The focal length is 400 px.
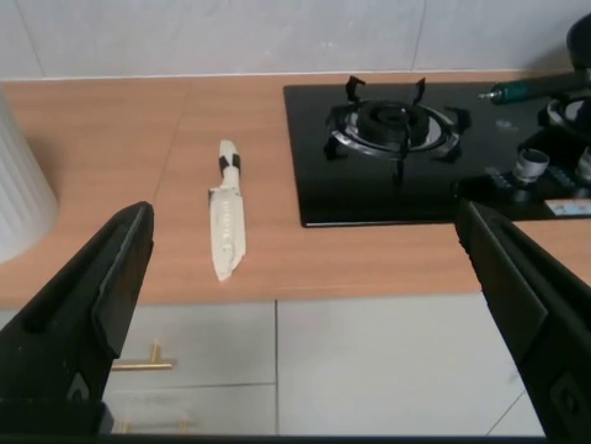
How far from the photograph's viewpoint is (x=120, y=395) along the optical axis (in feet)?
1.839

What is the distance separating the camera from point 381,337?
49.3 centimetres

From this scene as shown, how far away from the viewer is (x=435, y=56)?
0.845 m

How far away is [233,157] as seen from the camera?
0.557 metres

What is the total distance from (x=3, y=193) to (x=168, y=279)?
0.193 m

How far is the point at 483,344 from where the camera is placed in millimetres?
528

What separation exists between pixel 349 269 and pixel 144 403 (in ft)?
1.279

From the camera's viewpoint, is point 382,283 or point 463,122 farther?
point 463,122

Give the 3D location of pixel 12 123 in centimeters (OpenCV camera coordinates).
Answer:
(-30.2, -10.5, 41.2)

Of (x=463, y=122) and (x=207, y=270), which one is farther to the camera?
(x=463, y=122)

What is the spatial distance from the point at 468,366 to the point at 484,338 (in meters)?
0.094

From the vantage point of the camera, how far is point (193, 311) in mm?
416

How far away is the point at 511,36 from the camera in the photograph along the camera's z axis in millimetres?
829

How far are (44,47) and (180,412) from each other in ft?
2.432

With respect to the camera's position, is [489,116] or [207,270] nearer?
[207,270]

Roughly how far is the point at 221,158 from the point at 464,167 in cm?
35.0

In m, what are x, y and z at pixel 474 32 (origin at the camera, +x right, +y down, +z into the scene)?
(0.360, -0.381, 0.818)

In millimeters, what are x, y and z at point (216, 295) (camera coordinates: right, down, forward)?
(-82, 75, 408)

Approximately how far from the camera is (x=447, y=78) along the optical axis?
0.840 metres

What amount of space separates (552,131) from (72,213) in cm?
73.2

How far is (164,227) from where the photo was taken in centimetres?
47.7
